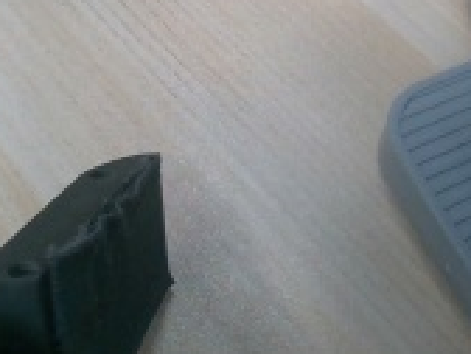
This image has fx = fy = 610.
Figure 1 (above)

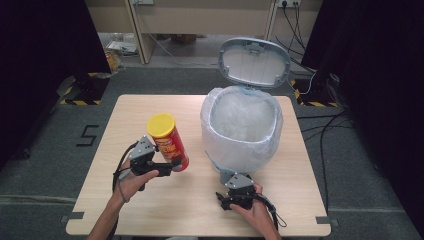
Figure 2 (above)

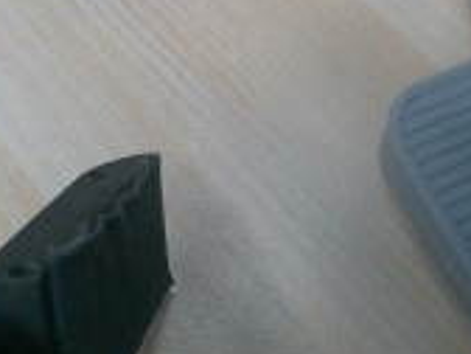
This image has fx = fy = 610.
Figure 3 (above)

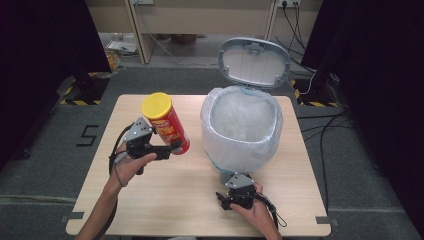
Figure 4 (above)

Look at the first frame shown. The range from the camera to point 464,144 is 11 cm.
